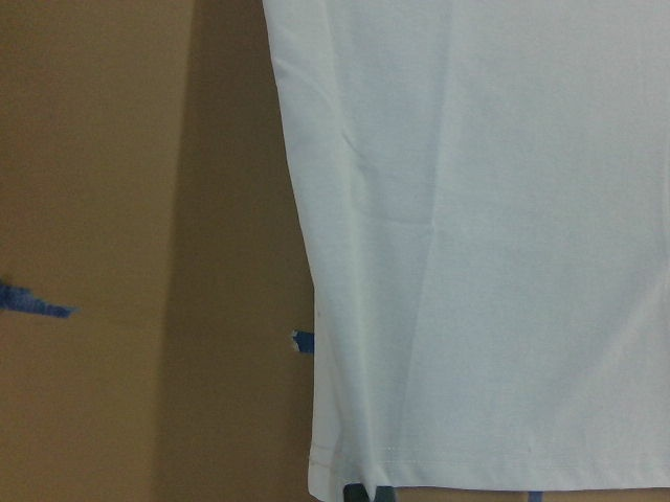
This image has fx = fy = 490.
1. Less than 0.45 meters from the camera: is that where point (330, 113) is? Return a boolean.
true
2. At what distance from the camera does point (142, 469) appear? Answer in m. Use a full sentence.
Point (142, 469) lies at roughly 0.217 meters from the camera.
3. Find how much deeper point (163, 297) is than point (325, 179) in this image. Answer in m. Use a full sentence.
Relative to point (325, 179), point (163, 297) is further back by 0.036 meters.
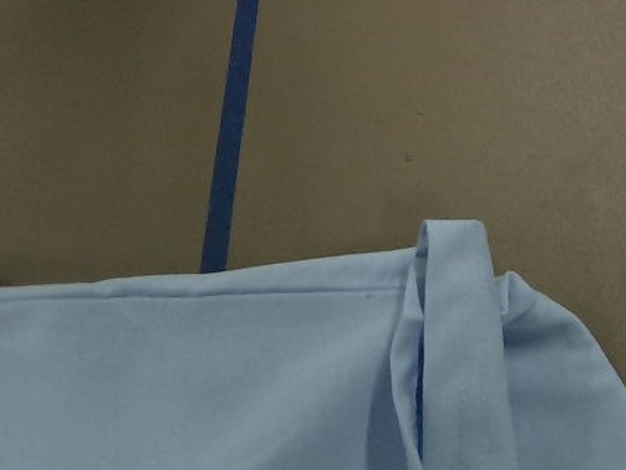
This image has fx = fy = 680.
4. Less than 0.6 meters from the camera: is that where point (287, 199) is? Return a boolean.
true
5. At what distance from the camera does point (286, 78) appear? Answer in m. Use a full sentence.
Point (286, 78) lies at roughly 0.290 meters from the camera.
